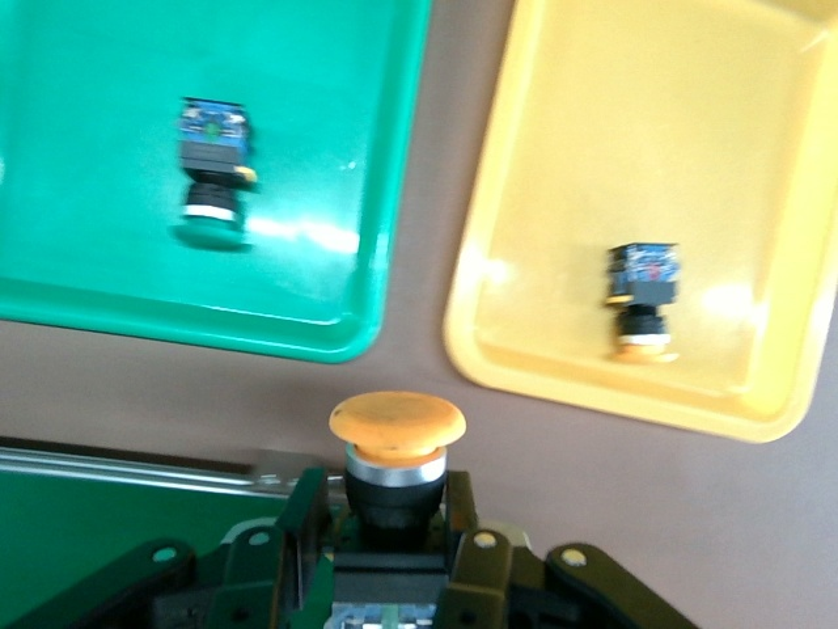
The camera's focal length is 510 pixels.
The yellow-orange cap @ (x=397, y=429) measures 1.5 inches across.
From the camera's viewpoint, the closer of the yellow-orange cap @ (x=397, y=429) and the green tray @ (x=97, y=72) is the yellow-orange cap.
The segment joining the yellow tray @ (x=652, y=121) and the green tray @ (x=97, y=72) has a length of 14.2 inches.
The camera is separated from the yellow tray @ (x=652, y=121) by 14.0 inches.
